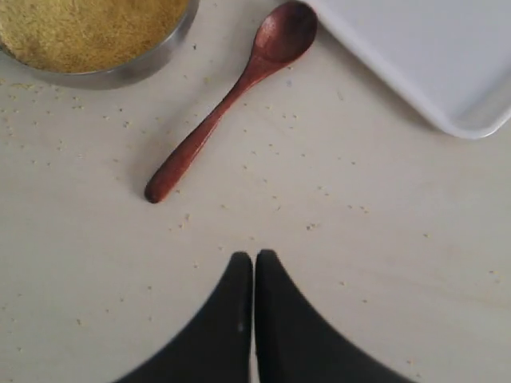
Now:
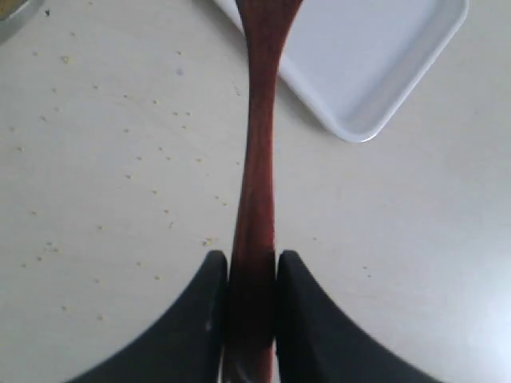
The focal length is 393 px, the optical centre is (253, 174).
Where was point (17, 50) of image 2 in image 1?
[173, 76]
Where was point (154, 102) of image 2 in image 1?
[268, 108]
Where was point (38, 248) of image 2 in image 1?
[179, 217]
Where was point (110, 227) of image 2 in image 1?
[230, 206]
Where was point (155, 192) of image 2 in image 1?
[266, 181]
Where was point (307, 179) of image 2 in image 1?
[413, 176]
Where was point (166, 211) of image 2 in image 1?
[274, 197]
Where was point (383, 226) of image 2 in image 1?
[508, 229]
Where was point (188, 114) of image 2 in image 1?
[295, 117]
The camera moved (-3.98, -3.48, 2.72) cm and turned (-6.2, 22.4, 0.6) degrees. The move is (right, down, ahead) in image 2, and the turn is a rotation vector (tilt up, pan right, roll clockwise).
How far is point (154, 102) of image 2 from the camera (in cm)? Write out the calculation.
Same point in image 1: (268, 108)
Lens distortion: small
Without the rotation = (268, 108) rotated by (6.2, -22.4, -0.6) degrees = (105, 57)
Shift in x = 105 − 154 = -49 px
Pixels from centre = 105 − 253 = -148 px
Depth = (focal length × move right − pixels from centre × move ahead) / shift = (393 × (-3.98) − (-148) × 2.72) / (-49) = (-1564.14 − (-402.56)) / (-49) = -1161.58 / (-49) = 23.7 cm
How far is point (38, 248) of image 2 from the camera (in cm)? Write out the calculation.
Same point in image 1: (179, 217)
Lens distortion: small
Without the rotation = (179, 217) rotated by (6.2, -22.4, -0.6) degrees = (-1, 179)
Shift in y = 179 − 248 = -69 px
Pixels from centre = 179 − 174 = 5 px
Depth = (focal length × move down − pixels from centre × move ahead) / shift = (393 × (-3.48) − 5 × 2.72) / (-69) = (-1367.64 − 13.6) / (-69) = -1381.24 / (-69) = 20.0 cm
